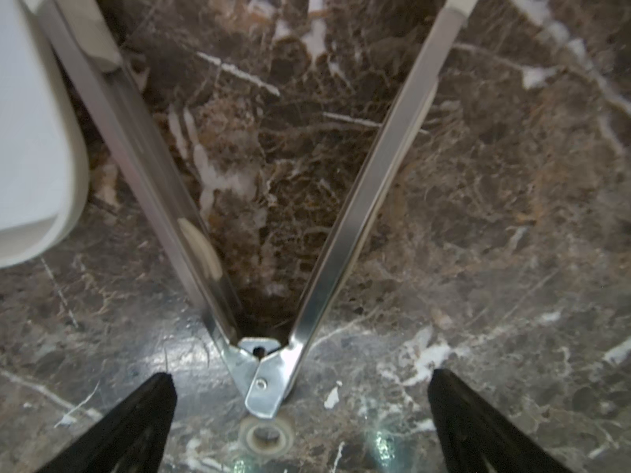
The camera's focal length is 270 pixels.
Estimate the camera's range to the spot at (203, 158). I need it in inches. Answer: 3.8
Depth reading at the spot at (414, 455) in inches? Answer: 5.4
What distance is the spot at (17, 125) from the camera at in inches? Answer: 3.4
